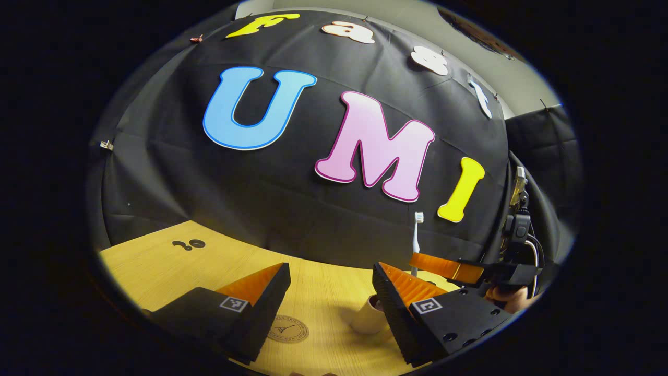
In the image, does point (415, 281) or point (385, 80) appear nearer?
point (415, 281)

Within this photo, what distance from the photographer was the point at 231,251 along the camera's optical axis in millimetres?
404

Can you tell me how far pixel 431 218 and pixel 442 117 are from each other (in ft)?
1.49

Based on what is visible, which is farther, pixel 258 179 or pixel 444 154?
pixel 444 154

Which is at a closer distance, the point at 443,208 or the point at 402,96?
the point at 402,96

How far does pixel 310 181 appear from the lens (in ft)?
1.54

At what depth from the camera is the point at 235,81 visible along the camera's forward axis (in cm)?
33.9

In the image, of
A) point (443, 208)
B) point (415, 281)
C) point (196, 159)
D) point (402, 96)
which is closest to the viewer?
point (415, 281)

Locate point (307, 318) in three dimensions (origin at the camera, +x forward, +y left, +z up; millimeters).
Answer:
(248, 55, -295)

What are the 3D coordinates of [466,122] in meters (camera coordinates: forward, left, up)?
(0.509, -0.599, 0.358)

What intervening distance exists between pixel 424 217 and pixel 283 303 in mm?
551

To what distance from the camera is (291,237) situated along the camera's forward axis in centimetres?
50.6

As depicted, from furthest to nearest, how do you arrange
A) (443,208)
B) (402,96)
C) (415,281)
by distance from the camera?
(443,208)
(402,96)
(415,281)

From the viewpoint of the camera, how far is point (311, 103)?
417 mm

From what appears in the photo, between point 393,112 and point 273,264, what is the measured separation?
66.0 centimetres

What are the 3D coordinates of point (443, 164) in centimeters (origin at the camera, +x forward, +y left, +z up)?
(52.2, -41.2, 12.0)

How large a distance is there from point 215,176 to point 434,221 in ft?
2.61

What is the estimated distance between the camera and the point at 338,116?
0.44 m

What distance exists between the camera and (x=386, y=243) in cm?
55.1

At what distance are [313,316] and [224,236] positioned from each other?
0.42 m

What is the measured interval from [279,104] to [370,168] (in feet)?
1.12

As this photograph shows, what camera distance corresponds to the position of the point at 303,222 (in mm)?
497

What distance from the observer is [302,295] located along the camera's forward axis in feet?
1.08
